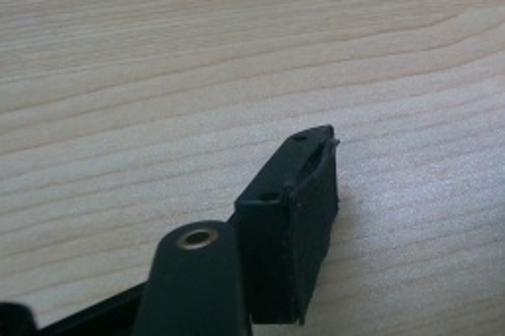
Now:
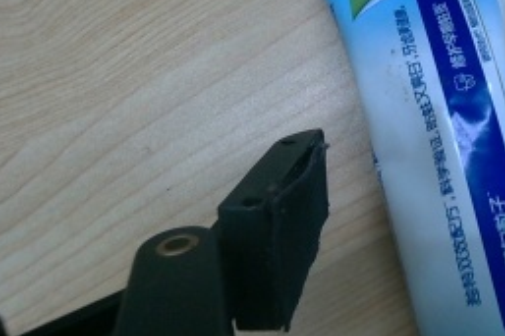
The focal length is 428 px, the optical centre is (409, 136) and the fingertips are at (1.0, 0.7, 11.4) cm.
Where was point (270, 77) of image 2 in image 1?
out of view
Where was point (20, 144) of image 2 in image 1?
[460, 10]
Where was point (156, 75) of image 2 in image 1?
out of view
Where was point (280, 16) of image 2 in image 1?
out of view
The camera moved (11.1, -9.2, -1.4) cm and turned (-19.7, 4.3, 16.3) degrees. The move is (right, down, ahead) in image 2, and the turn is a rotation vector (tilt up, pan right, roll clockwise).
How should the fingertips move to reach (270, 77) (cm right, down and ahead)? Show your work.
Match in image 1: out of view, so can't triangulate
Estimated depth: about 13.6 cm
Right of the camera = (x - centre x) * depth / focal length = (270 - 409) * 13.6 / 428 = -4.4 cm
Down from the camera = (y - centre y) * depth / focal length = (77 - 136) * 13.6 / 428 = -1.9 cm
Offset = (right, down, depth) - fingertips = (-4.4, -1.9, 13.6) - (1.0, 0.7, 11.4) = (-5.4, -2.6, 2.2) cm
Between the fingers? no
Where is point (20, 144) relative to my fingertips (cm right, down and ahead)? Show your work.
Match in image 1: (460, 10)
Lens distortion: small
With the camera's turn undone = (460, 10) rotated by (19.7, -4.3, -16.3) degrees = (366, -180)
Shift in x = 366 - 20 = 346 px
Pixels from centre = 366 - 409 = -43 px
Depth = (focal length * move right - pixels from centre * move ahead) / shift = (428 * 11.1 - (-43) * (-1.4)) / 346 = (4750.8 - 60.2) / 346 = 4690.6 / 346 = 13.6 cm
Right of the camera = (x - centre x) * depth / focal length = (20 - 409) * 13.6 / 428 = -12.4 cm
Down from the camera = (y - centre y) * depth / focal length = (144 - 136) * 13.6 / 428 = 0.3 cm
Offset = (right, down, depth) - fingertips = (-12.4, 0.3, 13.6) - (1.0, 0.7, 11.4) = (-13.4, -0.4, 2.2) cm
Between the fingers? no
